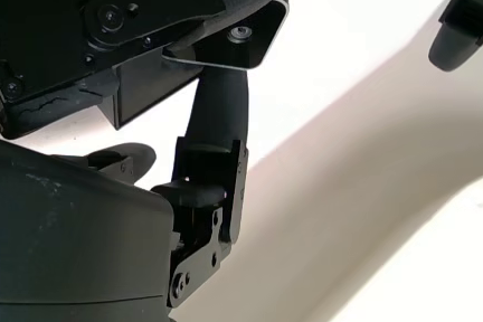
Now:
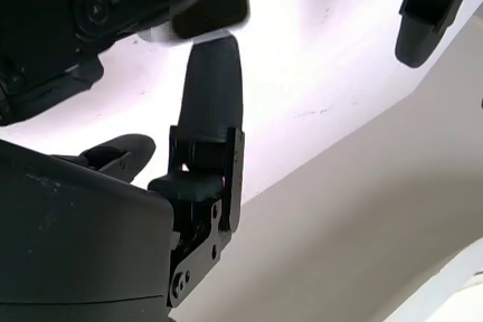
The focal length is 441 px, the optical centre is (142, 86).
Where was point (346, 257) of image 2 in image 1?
[340, 202]
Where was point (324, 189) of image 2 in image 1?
[317, 138]
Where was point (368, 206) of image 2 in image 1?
[360, 151]
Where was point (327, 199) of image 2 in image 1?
[320, 148]
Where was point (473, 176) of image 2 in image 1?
[459, 114]
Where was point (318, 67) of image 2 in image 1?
[322, 48]
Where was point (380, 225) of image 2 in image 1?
[372, 169]
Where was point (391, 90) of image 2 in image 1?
[386, 45]
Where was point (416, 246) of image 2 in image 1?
[406, 186]
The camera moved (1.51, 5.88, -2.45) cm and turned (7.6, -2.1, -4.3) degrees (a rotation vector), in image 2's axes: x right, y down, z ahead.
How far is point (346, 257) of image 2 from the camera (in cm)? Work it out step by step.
Same point in image 1: (340, 202)
Lens distortion: small
With the camera's turn undone = (340, 202) rotated by (-7.6, 2.1, 4.3) degrees = (358, 286)
Disparity in y = 286 − 257 = 29 px
Pixels from centre = 286 − 86 = 200 px
Depth = (focal length × move down − pixels from centre × move ahead) ÷ disparity = (441 × 5.88 − 200 × (-2.45)) ÷ 29 = (2593.08 − (-490)) ÷ 29 = 3083.08 ÷ 29 = 106.3 cm
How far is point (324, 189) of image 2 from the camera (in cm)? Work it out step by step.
Same point in image 1: (317, 138)
Lens distortion: small
With the camera's turn undone = (317, 138) rotated by (-7.6, 2.1, 4.3) degrees = (334, 214)
Disparity in y = 214 − 189 = 25 px
Pixels from centre = 214 − 86 = 128 px
Depth = (focal length × move down − pixels from centre × move ahead) ÷ disparity = (441 × 5.88 − 128 × (-2.45)) ÷ 25 = (2593.08 − (-313.6)) ÷ 25 = 2906.68 ÷ 25 = 116.3 cm
